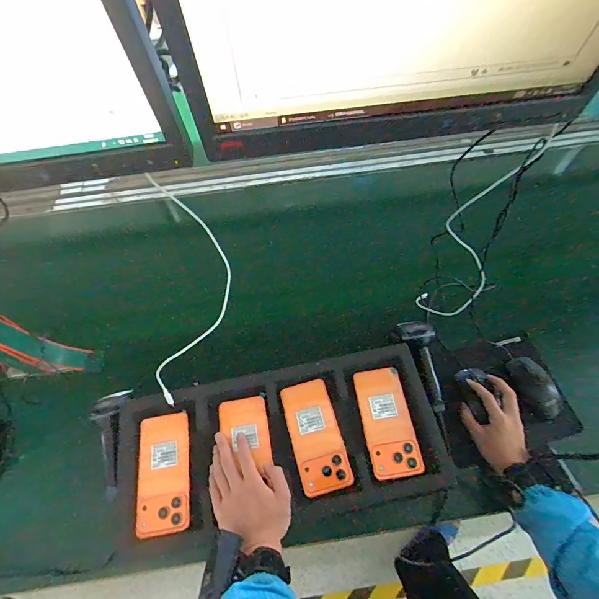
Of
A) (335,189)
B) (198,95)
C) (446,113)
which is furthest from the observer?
(335,189)

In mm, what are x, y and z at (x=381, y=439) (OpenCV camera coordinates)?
(126, 215, 535)

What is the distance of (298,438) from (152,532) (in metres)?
0.237

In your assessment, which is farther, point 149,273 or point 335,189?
point 335,189

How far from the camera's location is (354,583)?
109.4 cm

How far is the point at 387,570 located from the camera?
3.626 ft

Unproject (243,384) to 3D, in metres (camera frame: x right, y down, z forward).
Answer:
(-0.093, 0.142, 0.580)

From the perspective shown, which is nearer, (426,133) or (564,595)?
(426,133)

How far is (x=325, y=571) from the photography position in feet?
3.608

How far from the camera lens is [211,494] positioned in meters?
0.491

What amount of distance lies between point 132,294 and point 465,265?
2.099ft

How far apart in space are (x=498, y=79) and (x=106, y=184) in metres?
0.922

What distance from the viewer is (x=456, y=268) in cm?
62.8

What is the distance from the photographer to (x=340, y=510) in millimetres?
510

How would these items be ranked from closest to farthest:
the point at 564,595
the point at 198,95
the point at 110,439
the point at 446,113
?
the point at 198,95, the point at 446,113, the point at 564,595, the point at 110,439

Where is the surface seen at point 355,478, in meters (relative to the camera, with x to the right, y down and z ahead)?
(0.083, 0.265, 0.516)

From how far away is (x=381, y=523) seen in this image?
21.27 inches

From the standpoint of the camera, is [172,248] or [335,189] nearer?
[172,248]

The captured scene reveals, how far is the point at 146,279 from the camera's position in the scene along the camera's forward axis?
715 mm

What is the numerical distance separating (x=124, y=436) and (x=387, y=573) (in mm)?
1015

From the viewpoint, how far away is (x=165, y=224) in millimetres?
694

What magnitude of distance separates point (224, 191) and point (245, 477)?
27.15 inches

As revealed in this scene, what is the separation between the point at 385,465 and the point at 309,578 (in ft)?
2.774
